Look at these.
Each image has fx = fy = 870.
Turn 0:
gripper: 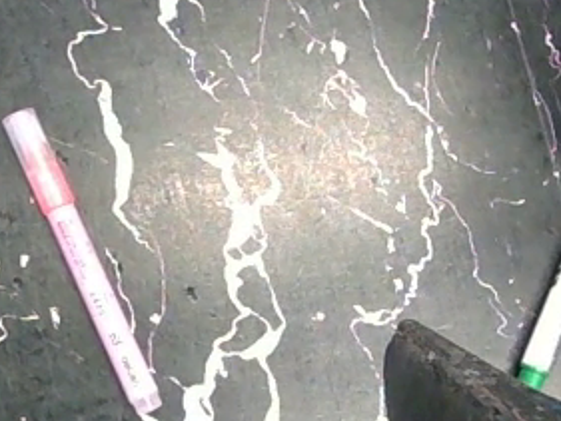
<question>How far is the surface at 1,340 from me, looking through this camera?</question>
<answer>Its depth is about 0.308 meters.</answer>
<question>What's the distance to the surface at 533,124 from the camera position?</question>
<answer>Its depth is about 0.345 meters.</answer>
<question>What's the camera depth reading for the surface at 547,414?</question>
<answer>Close to 0.102 meters.</answer>
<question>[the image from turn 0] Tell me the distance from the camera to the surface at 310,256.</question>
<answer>Roughly 0.327 meters from the viewpoint.</answer>
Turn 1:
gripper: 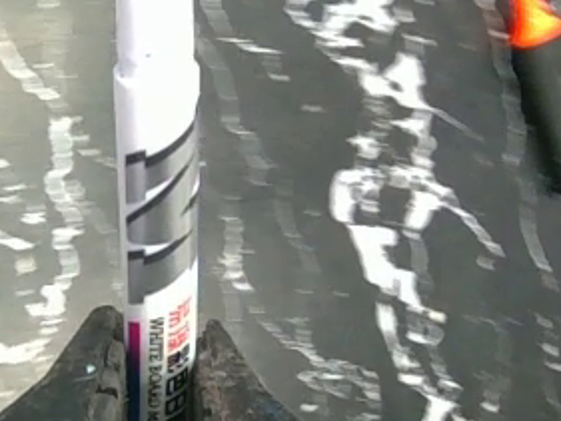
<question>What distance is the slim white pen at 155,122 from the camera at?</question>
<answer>Roughly 0.097 meters.</answer>
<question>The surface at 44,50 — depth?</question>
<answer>0.266 meters from the camera.</answer>
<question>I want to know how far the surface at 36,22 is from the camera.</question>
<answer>Roughly 0.265 meters.</answer>
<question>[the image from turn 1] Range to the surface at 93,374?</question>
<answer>Roughly 0.110 meters.</answer>
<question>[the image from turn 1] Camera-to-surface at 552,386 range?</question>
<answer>Approximately 0.404 meters.</answer>
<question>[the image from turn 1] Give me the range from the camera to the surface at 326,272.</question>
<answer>The depth is 0.330 meters.</answer>
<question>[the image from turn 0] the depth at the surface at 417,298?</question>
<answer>It's 0.331 meters away.</answer>
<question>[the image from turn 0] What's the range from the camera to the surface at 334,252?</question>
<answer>Roughly 0.329 meters from the viewpoint.</answer>
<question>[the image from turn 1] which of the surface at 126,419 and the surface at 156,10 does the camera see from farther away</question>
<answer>The surface at 126,419.</answer>
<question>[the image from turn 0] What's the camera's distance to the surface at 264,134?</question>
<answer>0.330 meters or so.</answer>
